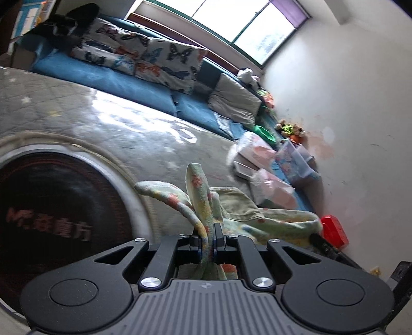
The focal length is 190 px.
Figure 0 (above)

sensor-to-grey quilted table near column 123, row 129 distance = 338 millimetres.
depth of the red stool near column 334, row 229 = 1156 millimetres.
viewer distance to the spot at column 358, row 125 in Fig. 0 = 1346 millimetres.
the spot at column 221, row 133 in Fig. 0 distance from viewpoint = 1485 millimetres.
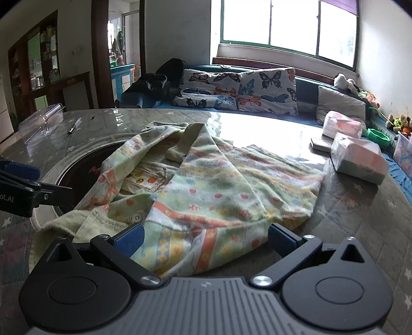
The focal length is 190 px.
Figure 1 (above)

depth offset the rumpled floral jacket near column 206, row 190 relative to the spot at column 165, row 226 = 62 millimetres.
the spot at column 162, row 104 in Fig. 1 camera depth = 1665 millimetres.
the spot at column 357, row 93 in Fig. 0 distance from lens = 1358 millimetres.
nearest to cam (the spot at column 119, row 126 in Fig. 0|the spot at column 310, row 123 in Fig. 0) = The spot at column 119, row 126 in Fig. 0.
